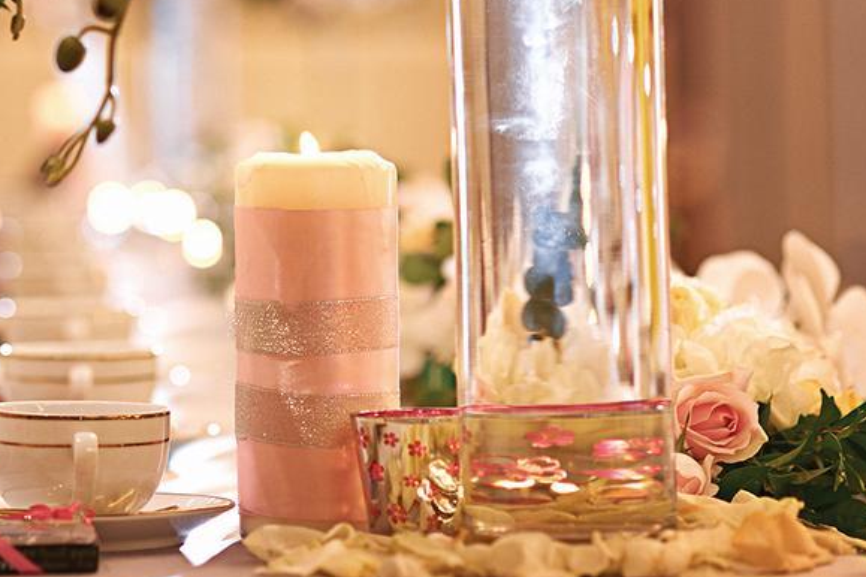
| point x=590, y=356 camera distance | 143.8 cm |
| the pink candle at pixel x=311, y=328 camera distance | 149.4 cm |
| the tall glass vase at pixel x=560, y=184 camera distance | 144.9 cm |
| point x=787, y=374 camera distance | 160.8 cm |
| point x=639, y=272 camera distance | 144.5 cm |
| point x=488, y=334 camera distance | 145.3 cm |
